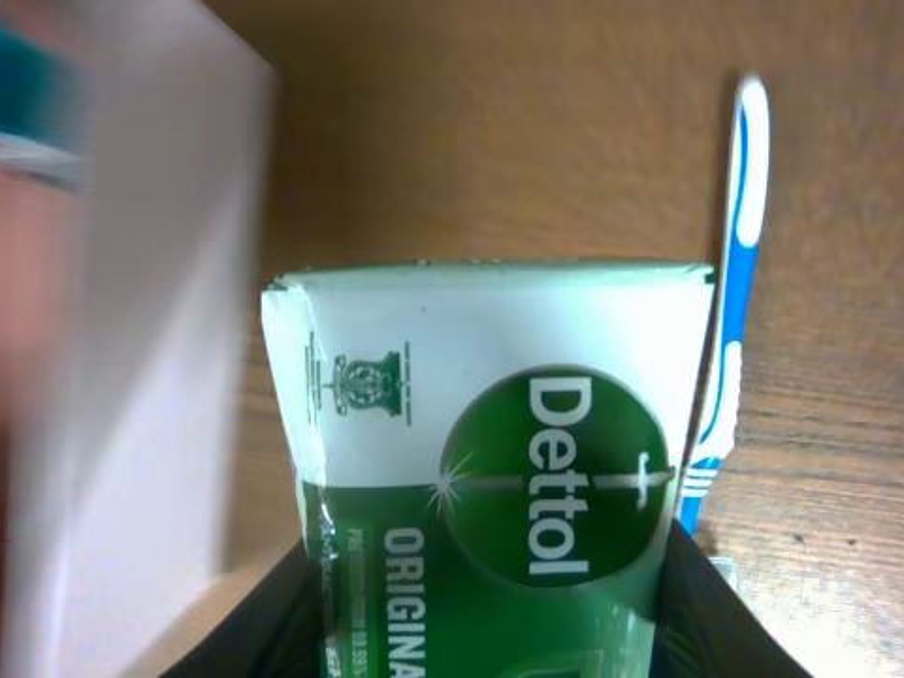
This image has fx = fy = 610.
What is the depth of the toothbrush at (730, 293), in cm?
19.4
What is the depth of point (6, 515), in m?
0.238
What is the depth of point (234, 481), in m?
0.227
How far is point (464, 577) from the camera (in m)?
0.074
